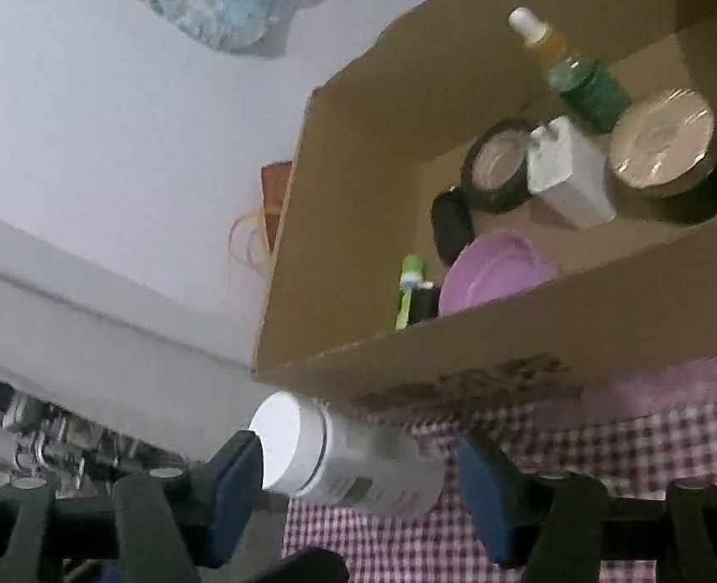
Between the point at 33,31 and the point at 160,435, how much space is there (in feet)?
2.355

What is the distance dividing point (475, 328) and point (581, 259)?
0.120 meters

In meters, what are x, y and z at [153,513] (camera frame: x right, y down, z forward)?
(-0.028, 0.031, 0.080)

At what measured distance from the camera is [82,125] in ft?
2.975

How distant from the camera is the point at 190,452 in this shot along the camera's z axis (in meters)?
1.025

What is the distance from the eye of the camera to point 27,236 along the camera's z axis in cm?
82.7

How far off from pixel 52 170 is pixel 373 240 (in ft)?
2.162

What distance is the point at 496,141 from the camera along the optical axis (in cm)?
39.9

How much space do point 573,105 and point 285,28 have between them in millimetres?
966

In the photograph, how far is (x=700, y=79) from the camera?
0.987 ft

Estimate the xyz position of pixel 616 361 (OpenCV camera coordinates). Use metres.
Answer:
(0.112, 0.031, 0.257)

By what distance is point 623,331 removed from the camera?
22.8cm

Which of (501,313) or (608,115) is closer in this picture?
(501,313)

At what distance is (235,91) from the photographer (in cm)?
113.3

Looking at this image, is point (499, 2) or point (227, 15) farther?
point (227, 15)

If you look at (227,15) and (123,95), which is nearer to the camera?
(123,95)

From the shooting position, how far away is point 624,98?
1.069 ft

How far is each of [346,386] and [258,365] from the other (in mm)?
52

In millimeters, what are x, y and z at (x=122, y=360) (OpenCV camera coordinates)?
(-408, 120, 1032)

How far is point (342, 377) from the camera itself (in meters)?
0.310

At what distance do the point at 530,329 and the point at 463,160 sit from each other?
23.4 centimetres

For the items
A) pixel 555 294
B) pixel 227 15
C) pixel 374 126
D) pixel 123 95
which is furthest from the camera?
pixel 227 15

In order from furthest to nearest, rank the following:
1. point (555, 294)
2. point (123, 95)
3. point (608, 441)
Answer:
point (123, 95)
point (608, 441)
point (555, 294)
